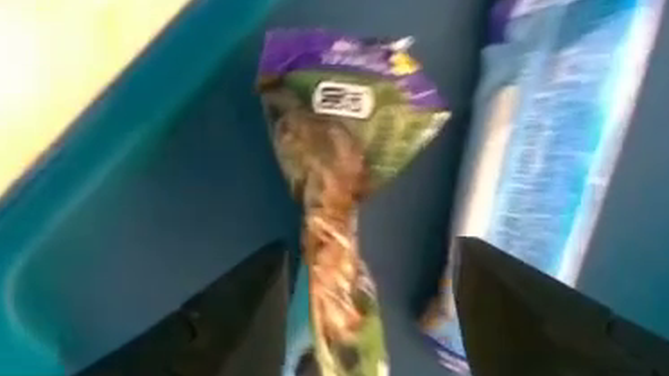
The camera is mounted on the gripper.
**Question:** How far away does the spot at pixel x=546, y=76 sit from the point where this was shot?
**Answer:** 14.3 cm

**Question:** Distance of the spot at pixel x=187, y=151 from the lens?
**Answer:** 14.3 cm

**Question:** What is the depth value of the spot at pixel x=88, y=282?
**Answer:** 14.2 cm

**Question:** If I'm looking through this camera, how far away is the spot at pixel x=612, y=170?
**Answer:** 17.7 cm

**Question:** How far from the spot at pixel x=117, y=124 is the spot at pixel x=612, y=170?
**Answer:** 14.1 cm

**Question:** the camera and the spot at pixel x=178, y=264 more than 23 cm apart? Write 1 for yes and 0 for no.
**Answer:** 0

